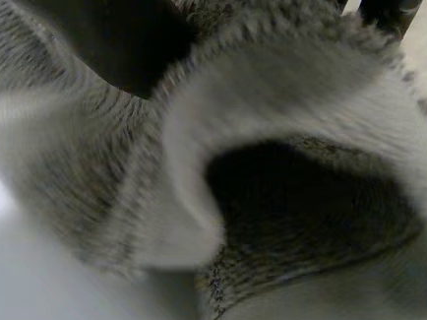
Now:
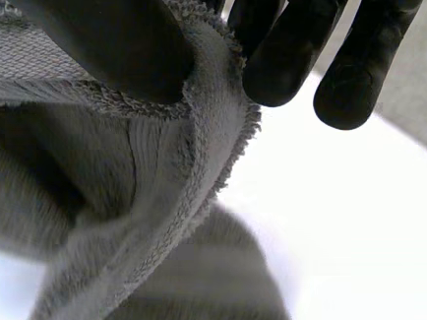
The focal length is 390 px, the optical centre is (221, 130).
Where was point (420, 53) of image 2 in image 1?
out of view
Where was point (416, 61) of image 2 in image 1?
out of view
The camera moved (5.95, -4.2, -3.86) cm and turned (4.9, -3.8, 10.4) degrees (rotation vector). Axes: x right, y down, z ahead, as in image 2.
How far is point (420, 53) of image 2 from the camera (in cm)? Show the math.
Same point in image 1: out of view, so can't triangulate
Depth ≈ 58.5 cm
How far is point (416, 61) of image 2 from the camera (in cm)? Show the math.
Same point in image 1: out of view, so can't triangulate
Depth ≈ 59.2 cm
